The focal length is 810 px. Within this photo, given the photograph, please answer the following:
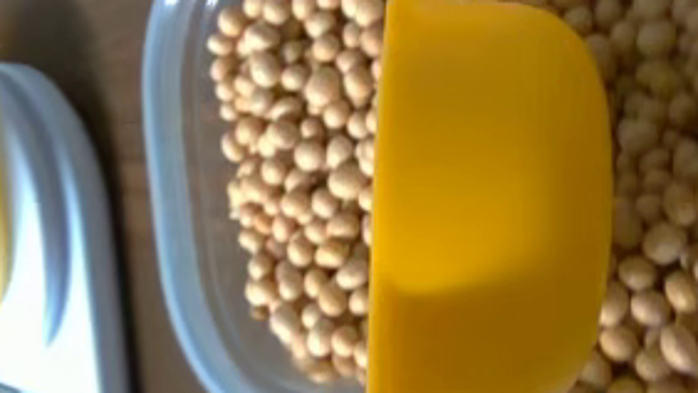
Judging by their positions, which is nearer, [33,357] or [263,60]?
[263,60]

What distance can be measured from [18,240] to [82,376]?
0.065 metres

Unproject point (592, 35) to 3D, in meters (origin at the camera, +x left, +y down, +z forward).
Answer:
(-0.043, -0.028, 0.143)

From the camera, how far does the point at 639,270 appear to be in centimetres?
13.6

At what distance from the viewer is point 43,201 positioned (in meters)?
0.335

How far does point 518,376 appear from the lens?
109mm

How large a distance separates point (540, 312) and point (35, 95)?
303 mm

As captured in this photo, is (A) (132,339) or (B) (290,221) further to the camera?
(A) (132,339)

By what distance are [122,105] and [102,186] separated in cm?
3.7

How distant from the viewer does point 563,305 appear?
11.2cm

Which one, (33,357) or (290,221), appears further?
(33,357)

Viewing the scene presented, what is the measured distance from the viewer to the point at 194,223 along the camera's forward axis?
0.656 ft

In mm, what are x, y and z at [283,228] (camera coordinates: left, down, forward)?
(15, 8, 190)

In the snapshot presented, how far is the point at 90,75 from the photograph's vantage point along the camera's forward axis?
0.363 meters

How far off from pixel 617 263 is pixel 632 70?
0.034m

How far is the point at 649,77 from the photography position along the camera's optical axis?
138mm

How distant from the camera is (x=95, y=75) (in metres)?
0.361

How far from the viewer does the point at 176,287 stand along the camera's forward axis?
0.197 meters

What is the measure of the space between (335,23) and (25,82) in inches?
9.25

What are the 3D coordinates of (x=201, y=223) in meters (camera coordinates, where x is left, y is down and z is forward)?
(0.037, 0.007, 0.200)
